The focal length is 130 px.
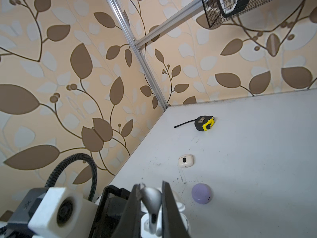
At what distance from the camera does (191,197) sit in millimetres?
400

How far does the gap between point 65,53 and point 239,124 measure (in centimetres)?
75.0

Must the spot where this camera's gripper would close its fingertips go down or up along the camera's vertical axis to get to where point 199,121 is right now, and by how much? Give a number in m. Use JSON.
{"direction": "up", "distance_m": 0.041}

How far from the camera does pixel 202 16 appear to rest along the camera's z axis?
55.0cm

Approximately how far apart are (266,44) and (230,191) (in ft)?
1.612

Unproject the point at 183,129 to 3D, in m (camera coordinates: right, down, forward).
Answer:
(0.120, 0.046, 0.660)

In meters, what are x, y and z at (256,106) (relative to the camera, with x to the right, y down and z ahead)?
(0.387, -0.047, 0.559)

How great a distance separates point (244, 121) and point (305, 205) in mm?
287

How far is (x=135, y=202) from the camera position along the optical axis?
7.6cm

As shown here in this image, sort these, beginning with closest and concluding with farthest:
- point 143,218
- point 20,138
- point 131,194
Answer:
point 131,194
point 143,218
point 20,138

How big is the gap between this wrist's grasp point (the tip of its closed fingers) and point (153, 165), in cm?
49.0

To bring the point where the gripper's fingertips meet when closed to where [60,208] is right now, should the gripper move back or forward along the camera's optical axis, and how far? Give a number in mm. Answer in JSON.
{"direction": "forward", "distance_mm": 21}

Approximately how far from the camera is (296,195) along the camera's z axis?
30.5 centimetres

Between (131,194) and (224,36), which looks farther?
(224,36)

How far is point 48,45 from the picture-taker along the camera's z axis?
48.6 centimetres

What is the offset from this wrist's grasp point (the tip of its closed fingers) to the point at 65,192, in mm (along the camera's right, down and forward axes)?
(-82, 16, 26)

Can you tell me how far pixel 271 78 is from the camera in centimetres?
56.0

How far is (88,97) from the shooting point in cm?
60.1

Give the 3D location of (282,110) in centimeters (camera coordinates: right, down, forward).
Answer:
(42.2, -2.9, 48.8)

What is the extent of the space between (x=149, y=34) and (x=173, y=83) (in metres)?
0.291

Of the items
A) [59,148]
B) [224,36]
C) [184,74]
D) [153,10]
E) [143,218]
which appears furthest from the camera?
[184,74]

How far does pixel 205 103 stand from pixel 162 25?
16.93 inches

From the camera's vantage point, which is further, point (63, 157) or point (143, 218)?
point (63, 157)

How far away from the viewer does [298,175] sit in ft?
1.083

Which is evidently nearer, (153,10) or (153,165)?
(153,165)

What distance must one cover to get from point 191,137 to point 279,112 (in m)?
0.303

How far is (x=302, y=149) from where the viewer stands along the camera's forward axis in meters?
0.366
